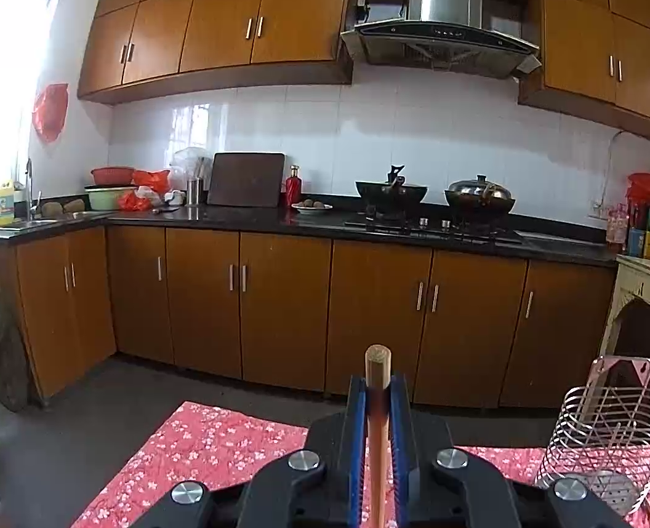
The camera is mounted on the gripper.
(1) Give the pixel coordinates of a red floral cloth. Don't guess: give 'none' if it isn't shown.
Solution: (233, 445)
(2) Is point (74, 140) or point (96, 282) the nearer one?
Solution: point (96, 282)
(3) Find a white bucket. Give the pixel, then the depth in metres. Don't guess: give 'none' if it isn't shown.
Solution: none
